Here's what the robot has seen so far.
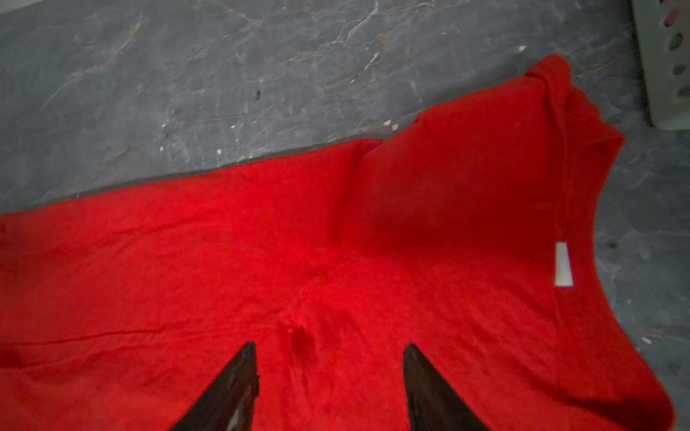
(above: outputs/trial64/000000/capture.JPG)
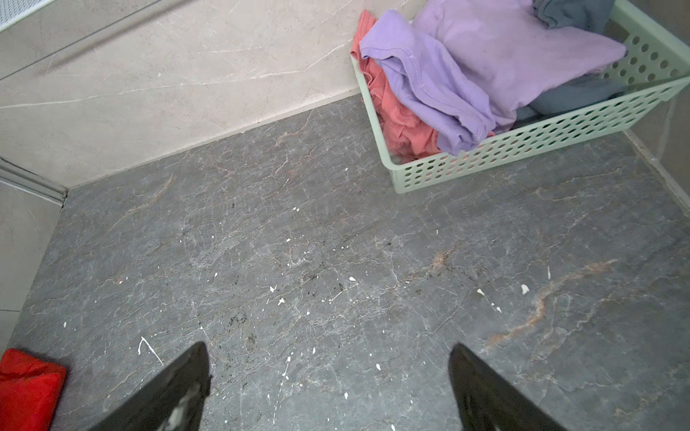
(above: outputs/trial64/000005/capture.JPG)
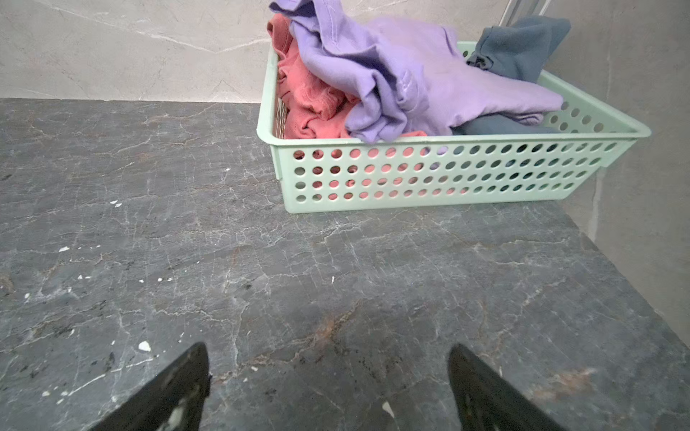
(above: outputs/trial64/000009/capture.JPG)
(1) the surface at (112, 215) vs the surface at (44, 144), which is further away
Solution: The surface at (44, 144).
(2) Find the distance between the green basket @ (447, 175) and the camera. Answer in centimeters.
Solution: Around 22.1 cm.
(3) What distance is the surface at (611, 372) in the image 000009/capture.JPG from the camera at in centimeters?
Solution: Around 16.4 cm.
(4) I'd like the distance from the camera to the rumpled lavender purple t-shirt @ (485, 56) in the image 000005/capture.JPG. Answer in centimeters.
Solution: Around 32.1 cm.
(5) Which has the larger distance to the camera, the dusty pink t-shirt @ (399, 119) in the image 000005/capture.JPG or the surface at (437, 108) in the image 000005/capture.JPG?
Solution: The dusty pink t-shirt @ (399, 119) in the image 000005/capture.JPG.
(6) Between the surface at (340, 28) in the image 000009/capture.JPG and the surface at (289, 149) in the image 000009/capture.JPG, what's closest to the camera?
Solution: The surface at (289, 149) in the image 000009/capture.JPG.
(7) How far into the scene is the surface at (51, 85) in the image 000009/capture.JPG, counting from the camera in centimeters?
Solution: Around 37.9 cm.
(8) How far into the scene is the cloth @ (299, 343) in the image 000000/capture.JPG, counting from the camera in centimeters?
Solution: Around 19.3 cm.
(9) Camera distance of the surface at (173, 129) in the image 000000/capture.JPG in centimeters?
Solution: Around 25.6 cm.
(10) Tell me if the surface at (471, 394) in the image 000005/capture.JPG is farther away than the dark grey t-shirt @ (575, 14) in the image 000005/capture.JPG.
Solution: No.
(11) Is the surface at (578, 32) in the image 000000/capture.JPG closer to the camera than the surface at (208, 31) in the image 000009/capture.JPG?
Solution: Yes.
